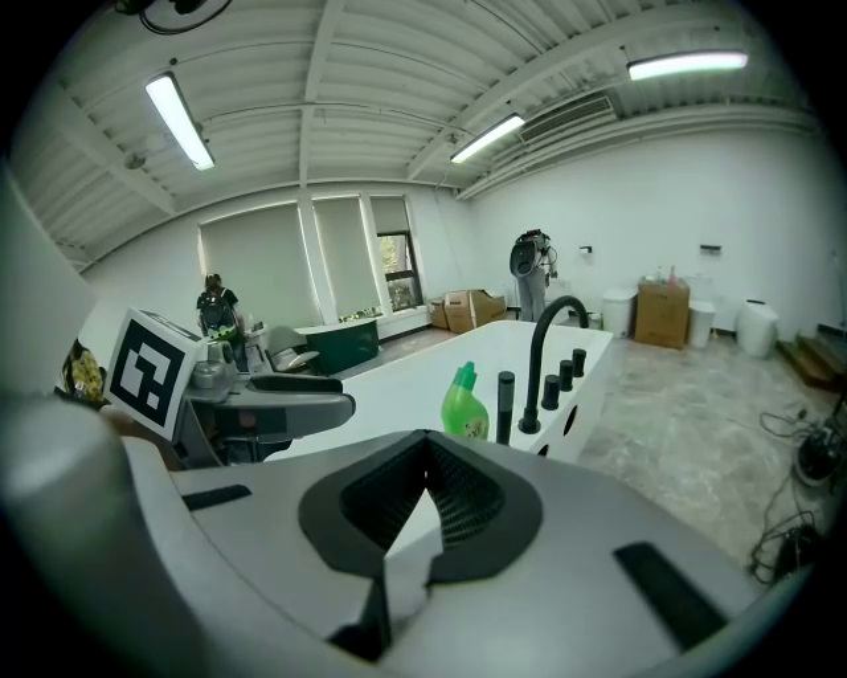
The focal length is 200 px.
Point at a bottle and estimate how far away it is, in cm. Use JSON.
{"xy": [463, 405], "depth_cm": 25.9}
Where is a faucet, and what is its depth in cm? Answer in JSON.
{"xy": [535, 368], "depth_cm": 36.1}
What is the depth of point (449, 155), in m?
2.478
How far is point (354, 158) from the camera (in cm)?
216.2
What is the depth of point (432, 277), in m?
3.583
